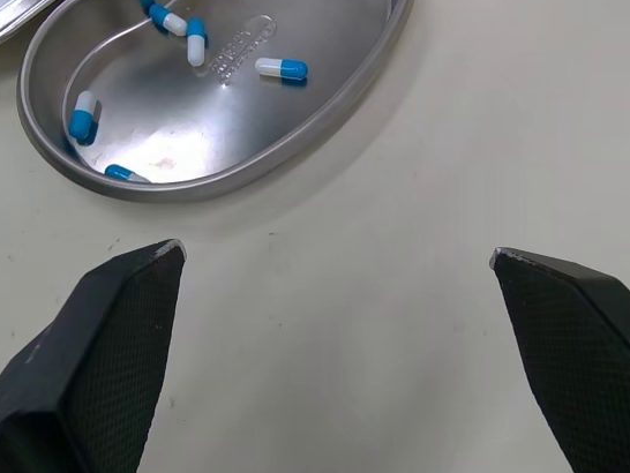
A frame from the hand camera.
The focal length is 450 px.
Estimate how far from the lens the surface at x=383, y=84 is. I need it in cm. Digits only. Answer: 19.1
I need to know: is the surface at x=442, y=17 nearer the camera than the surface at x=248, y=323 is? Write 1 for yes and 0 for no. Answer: 0
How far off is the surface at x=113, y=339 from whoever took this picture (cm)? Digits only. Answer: 6.4
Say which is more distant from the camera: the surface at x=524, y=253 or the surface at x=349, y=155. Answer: surface at x=349, y=155
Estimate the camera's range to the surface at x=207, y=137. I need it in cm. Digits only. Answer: 18.1
